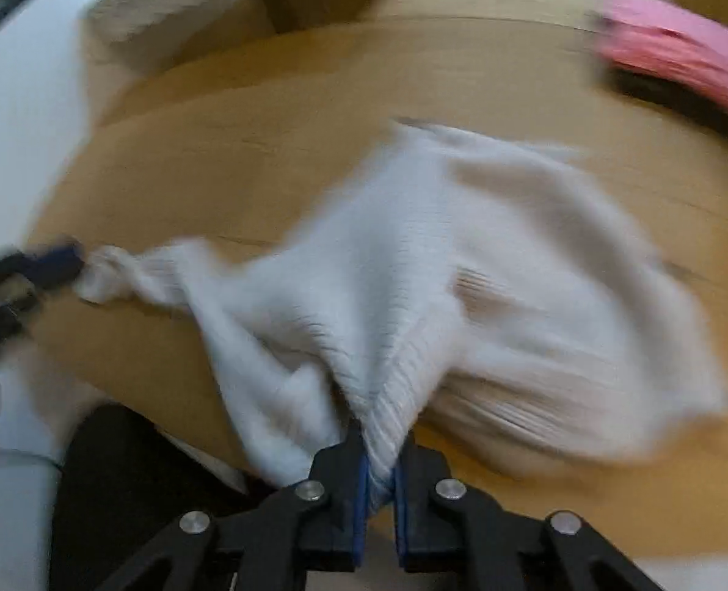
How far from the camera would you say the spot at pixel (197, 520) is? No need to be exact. 6 cm from the camera.
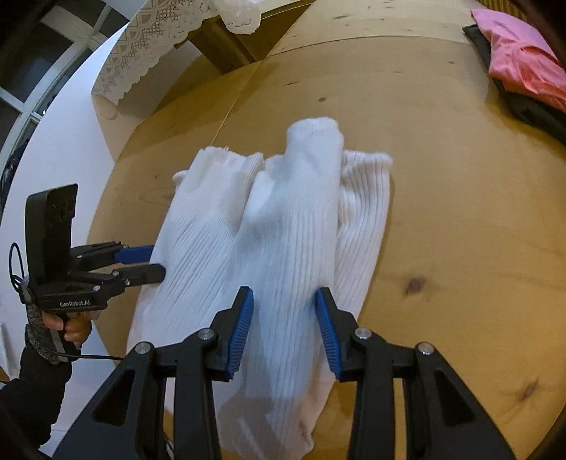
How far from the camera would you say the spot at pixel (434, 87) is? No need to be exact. 18 cm from the camera.
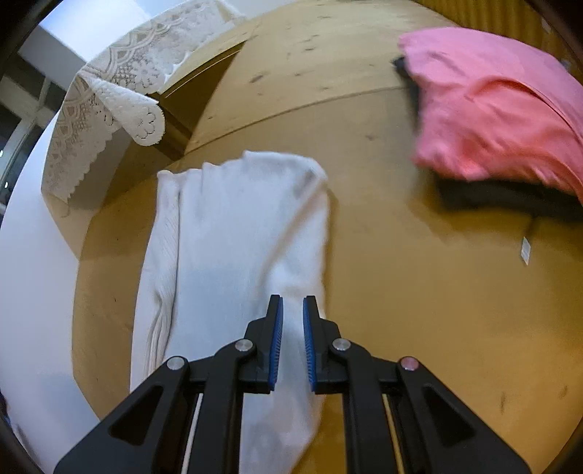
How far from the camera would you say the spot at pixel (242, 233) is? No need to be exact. 24 cm from the camera.
